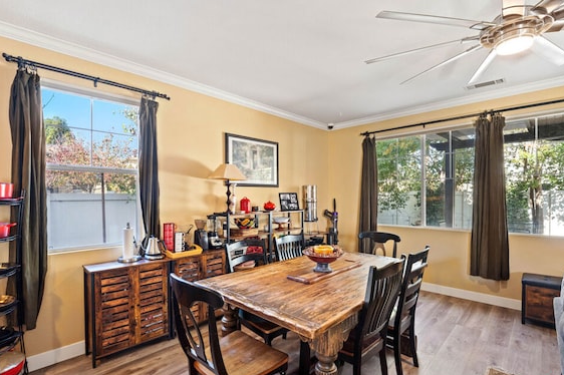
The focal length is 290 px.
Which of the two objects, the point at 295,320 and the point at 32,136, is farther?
the point at 32,136

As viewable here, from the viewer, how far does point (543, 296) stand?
317 centimetres

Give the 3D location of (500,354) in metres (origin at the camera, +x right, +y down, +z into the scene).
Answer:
(1.94, 1.49, 2.62)

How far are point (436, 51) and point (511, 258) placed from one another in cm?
278

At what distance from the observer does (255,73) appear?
10.7 feet

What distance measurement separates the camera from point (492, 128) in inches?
152

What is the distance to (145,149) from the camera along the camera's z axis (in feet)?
9.65

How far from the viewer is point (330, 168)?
5.62 meters

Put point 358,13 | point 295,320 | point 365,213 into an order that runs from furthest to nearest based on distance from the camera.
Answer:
point 365,213 → point 358,13 → point 295,320

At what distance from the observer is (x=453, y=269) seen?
165 inches

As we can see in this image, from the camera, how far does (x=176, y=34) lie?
2448 millimetres

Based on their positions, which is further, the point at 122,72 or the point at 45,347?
the point at 122,72

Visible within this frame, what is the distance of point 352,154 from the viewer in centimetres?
530

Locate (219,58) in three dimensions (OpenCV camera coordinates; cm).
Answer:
(-62, -126, 288)

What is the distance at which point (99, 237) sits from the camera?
278cm

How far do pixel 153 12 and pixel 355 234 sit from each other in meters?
4.35

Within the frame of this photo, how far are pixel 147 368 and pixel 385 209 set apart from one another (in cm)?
404

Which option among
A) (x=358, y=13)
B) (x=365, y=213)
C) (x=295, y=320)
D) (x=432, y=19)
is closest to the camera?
(x=295, y=320)

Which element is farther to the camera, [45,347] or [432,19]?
[45,347]

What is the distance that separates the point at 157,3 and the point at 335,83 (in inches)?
85.0

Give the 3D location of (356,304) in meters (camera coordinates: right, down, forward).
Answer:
(0.44, 0.69, 1.70)

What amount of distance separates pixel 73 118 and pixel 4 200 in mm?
1009

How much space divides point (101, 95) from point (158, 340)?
2461 millimetres
